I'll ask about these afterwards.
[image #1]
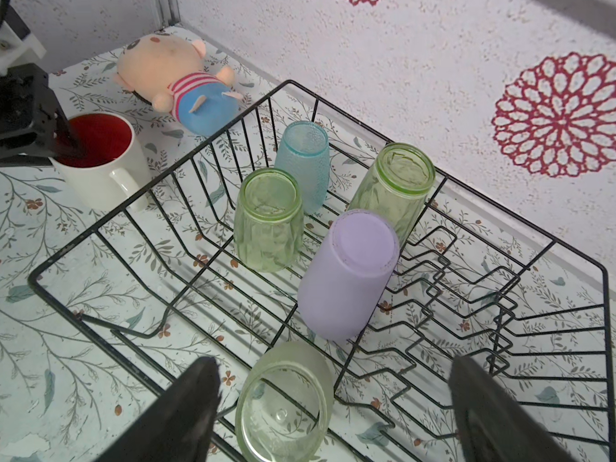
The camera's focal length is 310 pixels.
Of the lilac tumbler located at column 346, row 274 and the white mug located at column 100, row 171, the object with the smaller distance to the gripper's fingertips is the lilac tumbler.
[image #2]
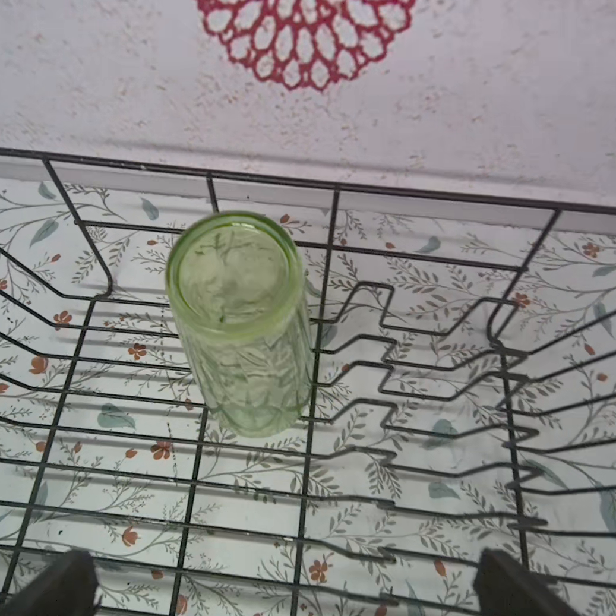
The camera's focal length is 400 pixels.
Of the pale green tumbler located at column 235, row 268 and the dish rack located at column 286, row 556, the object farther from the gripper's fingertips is the dish rack.
